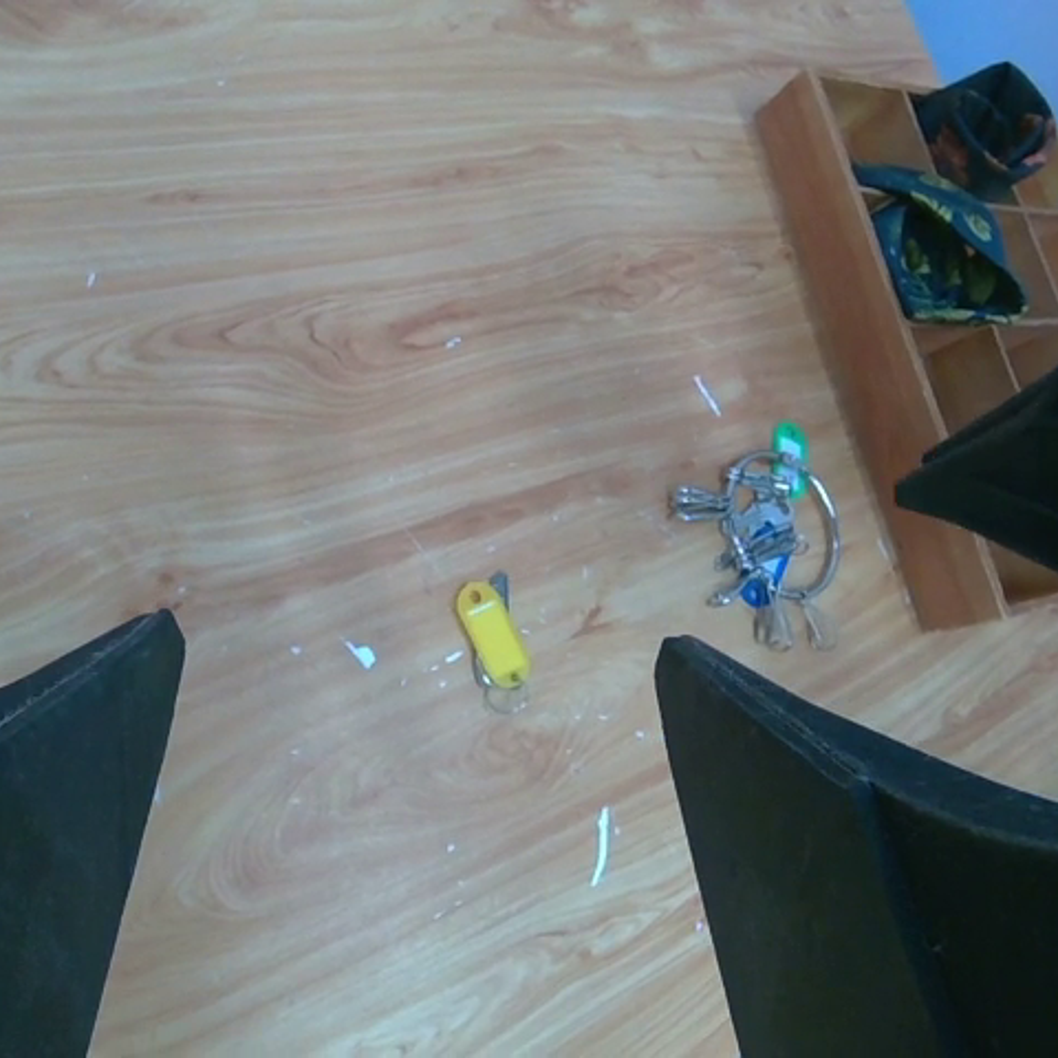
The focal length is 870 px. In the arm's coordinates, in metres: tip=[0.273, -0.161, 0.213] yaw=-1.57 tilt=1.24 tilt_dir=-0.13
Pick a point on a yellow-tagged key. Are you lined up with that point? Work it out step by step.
Yellow-tagged key: at (483, 616)
Spot straight below the gripper: (211, 748)
Gap right in the picture ~ 0.111 m
Gap up in the picture ~ 0.065 m
Picture right, in the arm's axes = (cos(yaw), sin(yaw)) = (cos(-1.57), sin(-1.57)) = (0.001, -1.000)
Picture up, in the arm's axes = (-sin(yaw), cos(yaw)) = (1.000, 0.001)
Move = gap right * picture right + gap up * picture up = 0.111 * (0.001, -1.000) + 0.065 * (1.000, 0.001) = (0.065, -0.111) m
Target = tip + move = (0.273, -0.161) + (0.065, -0.111) = (0.338, -0.272) m
Distance to move = sqrt(0.065**2 + (-0.111)**2) = 0.129 m
Lined up (within 0.02 m)? 0.129 >= 0.02, so no
